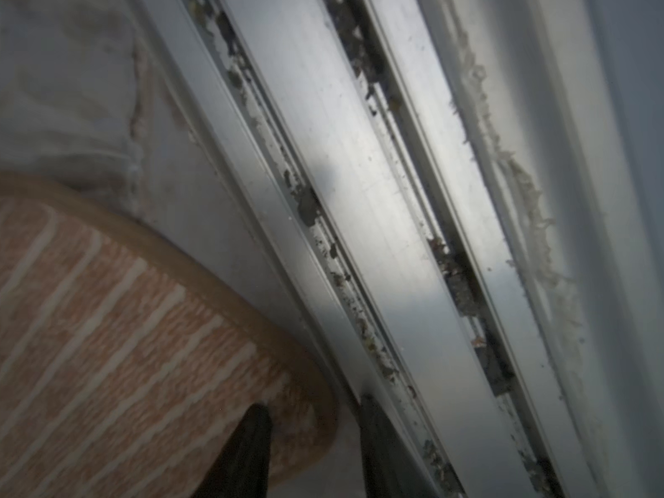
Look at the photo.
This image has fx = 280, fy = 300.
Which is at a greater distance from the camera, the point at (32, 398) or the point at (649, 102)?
point at (32, 398)
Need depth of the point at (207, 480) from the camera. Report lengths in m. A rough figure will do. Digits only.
0.06
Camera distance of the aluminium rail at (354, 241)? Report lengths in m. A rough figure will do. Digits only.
0.08
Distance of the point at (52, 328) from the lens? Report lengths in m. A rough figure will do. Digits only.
0.08
